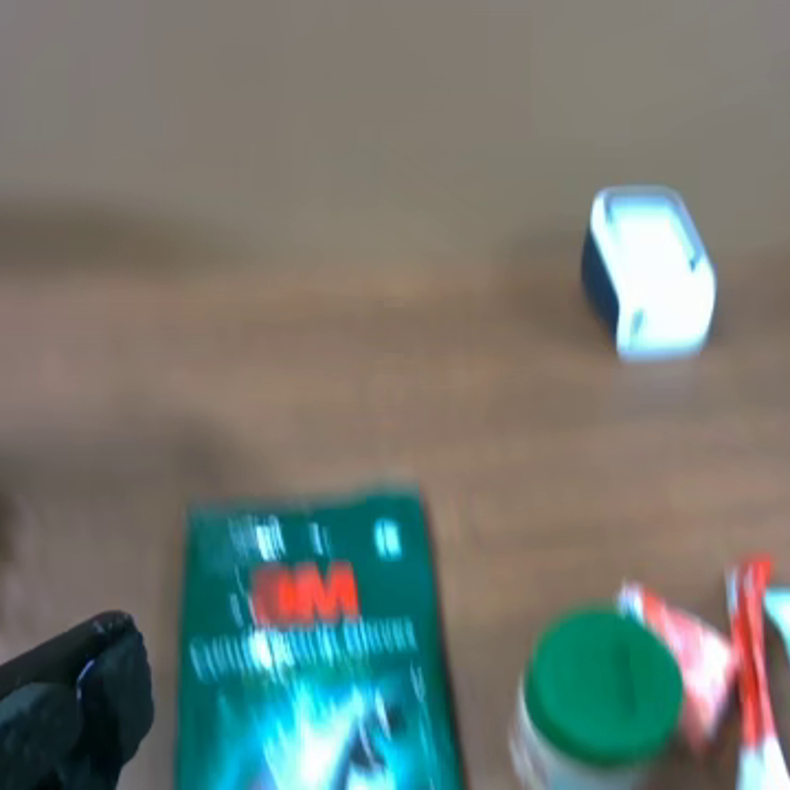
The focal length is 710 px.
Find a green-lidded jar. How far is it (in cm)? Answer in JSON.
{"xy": [604, 687], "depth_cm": 29.6}
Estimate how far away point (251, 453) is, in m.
0.481
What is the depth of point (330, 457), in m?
0.486
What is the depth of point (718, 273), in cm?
71.2
